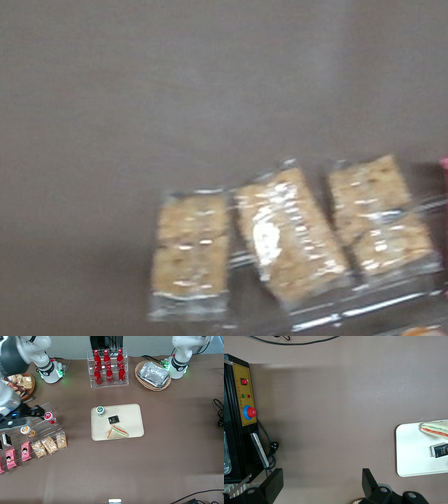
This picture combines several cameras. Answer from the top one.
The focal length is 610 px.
Input: What's the depth to point [165, 200]? Roughly is fine. Don't use digits.
Output: five hundred fifty-one millimetres
Input: Distance from point [113, 137] to point [382, 63]? Roughly is fine. Don't use digits.
Output: two hundred forty-eight millimetres
Input: I want to know how far point [59, 134] is from the camera. Roughly is fine. Don't use digits.
Output: five hundred fifty millimetres
Input: Distance between point [372, 321] and point [165, 200] please
Roughly is fine. Don't use digits.
Output: two hundred twenty-two millimetres
Input: For this image, is point [27, 182] less than 300 millimetres away from the camera? (yes/no)
Output: no
Input: the depth at point [372, 321]? Roughly is fine. Don't use digits.
Output: five hundred fifty-three millimetres
Input: how far apart point [59, 134] and point [27, 182]
Roughly is fine. Don't use digits.
Output: fifty-three millimetres
